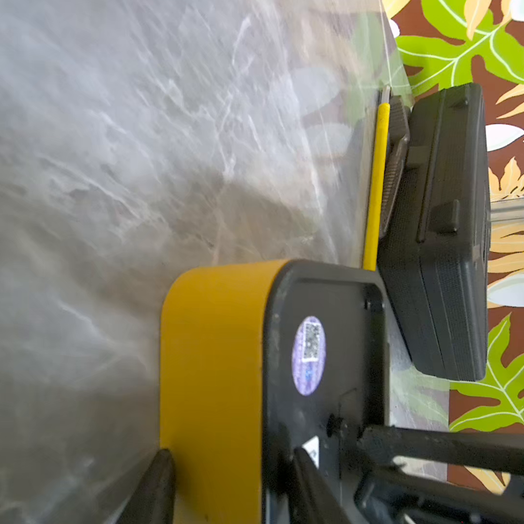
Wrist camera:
<question>Is the black case @ <433, 253> beyond where the jaws end up after a 8 centimeters advance along their pointing direction?</question>
<answer>yes</answer>
<question>In this wrist-cam shot, is the black case @ <433, 253> on the left or the right side of the fingers?</question>
<answer>right</answer>
